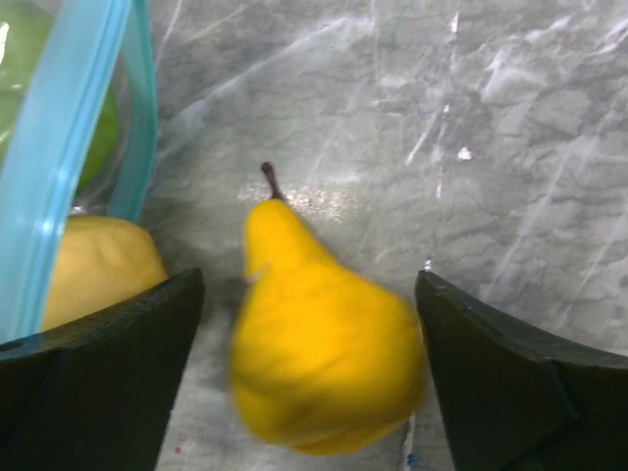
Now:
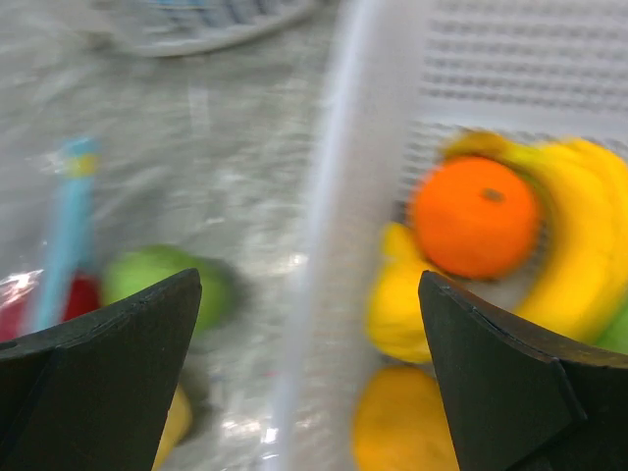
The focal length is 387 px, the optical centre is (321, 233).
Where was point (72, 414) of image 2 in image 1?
on the gripper
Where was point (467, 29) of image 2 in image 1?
out of view
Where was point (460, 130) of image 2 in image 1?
out of view
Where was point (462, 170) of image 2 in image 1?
out of view
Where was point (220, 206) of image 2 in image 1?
[473, 130]
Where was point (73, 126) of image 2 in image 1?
out of view
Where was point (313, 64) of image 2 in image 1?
out of view
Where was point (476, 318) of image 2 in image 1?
on the gripper
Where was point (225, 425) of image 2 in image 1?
out of view
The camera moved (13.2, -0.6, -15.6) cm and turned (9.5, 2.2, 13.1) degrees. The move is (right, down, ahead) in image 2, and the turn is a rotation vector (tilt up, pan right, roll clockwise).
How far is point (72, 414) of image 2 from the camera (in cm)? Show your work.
In image 1: it moves with the camera, so can't triangulate
Depth: about 7.5 cm
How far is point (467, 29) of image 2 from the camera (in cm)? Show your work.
In image 1: out of view, so can't triangulate
Depth: about 24.3 cm
